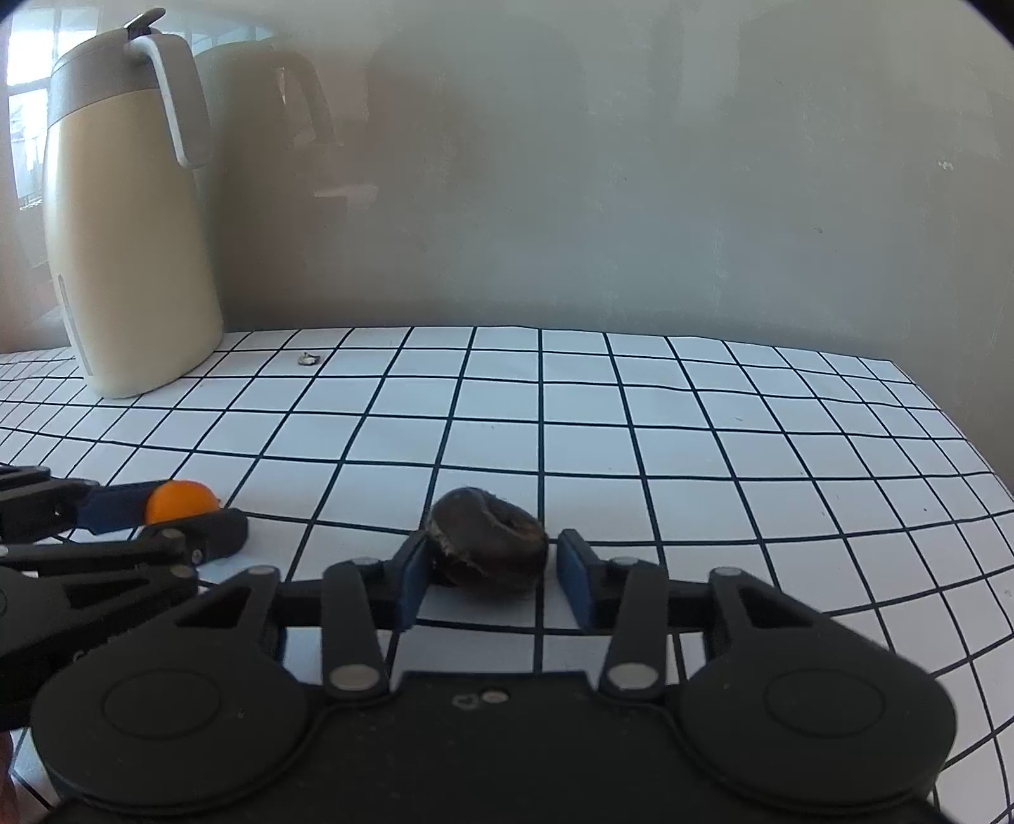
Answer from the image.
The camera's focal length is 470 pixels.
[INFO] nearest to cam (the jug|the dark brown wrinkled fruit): The dark brown wrinkled fruit
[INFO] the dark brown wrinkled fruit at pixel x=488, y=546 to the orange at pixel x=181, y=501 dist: 5.5 in
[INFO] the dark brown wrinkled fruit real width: 1.4 in
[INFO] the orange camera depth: 6.7 in
